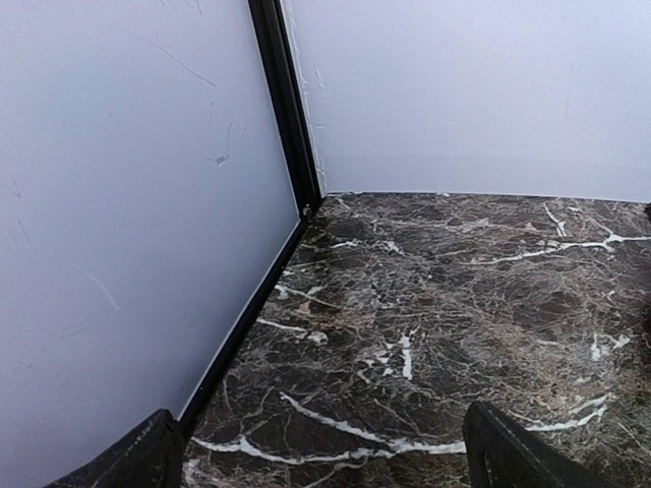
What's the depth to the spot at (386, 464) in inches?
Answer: 6.9 inches
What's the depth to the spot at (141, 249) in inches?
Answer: 9.3 inches
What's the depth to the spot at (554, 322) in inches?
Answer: 8.9 inches
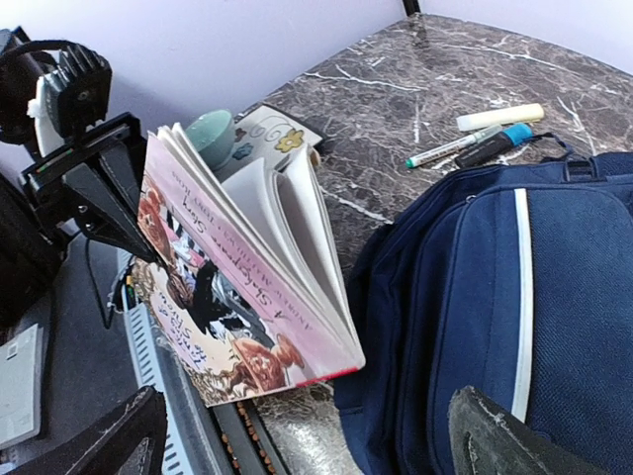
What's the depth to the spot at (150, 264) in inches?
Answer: 8.5 inches
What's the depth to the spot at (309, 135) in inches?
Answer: 18.5 inches
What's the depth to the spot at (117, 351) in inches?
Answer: 15.0 inches
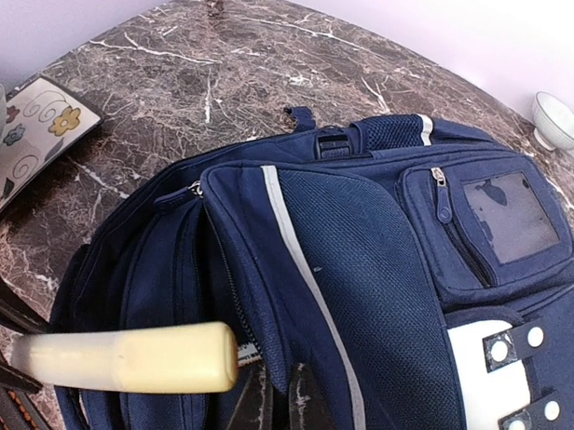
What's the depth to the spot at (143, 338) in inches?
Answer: 3.8 inches
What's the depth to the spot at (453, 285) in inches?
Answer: 7.7 inches
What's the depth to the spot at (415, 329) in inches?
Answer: 5.8 inches
